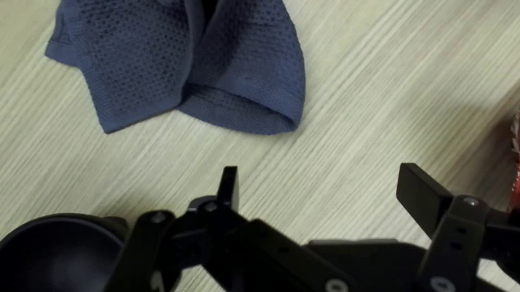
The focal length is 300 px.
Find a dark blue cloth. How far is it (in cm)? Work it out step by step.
Pixel: (243, 80)
Edge pixels: (76, 67), (304, 67)
Size in pixels = 304 - 76 = 228 px
True size ≈ 19.3 cm
Depth = focal length × true size / size in pixels = 300 × 19.3 / 228 = 25.4 cm
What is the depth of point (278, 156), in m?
0.26
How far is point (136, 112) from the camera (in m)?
0.26
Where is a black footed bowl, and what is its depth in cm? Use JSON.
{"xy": [61, 256], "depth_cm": 24.1}
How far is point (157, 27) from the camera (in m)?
0.25
